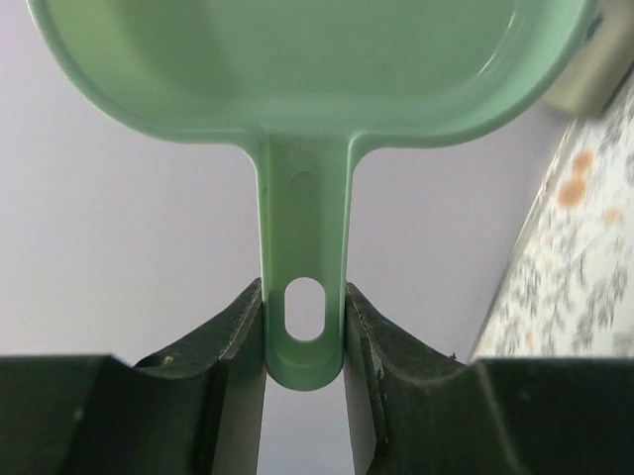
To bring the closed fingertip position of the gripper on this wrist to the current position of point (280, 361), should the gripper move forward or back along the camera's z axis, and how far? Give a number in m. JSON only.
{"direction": "back", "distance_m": 0.025}

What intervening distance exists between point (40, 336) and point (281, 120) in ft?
1.890

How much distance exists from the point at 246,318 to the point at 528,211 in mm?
576

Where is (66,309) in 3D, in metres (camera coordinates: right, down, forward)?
(-0.331, 0.093, 0.525)

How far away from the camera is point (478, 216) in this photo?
21.99 inches

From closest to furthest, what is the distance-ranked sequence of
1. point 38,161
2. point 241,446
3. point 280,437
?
point 241,446 → point 38,161 → point 280,437

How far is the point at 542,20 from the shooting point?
0.347 feet

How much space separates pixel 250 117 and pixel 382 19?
0.161 feet

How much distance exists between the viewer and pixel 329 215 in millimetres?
113

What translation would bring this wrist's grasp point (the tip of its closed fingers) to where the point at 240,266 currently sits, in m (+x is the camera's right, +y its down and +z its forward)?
(-0.094, 0.017, 0.389)

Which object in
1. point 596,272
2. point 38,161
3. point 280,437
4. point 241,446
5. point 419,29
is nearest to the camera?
point 241,446

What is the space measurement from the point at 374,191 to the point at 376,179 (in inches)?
0.64

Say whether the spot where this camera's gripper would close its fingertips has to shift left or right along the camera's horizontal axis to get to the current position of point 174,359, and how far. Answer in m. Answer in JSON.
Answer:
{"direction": "left", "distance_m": 0.024}

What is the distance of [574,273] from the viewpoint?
1.508 ft

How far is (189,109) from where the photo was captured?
120 millimetres

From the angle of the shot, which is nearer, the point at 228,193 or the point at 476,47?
the point at 476,47

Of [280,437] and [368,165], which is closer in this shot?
[368,165]

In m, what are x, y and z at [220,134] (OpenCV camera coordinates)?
(-0.023, -0.028, 0.102)

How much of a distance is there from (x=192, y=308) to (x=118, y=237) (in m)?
0.138

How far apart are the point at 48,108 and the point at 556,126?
0.658m

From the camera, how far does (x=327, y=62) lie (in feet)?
0.389

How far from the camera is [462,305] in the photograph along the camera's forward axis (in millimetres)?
595

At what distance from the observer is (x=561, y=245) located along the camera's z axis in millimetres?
488

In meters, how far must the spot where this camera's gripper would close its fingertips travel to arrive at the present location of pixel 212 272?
0.409

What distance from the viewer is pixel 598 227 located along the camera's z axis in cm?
44.5

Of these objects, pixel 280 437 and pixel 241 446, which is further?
pixel 280 437

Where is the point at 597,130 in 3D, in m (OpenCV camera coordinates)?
(0.358, -0.138, 0.476)
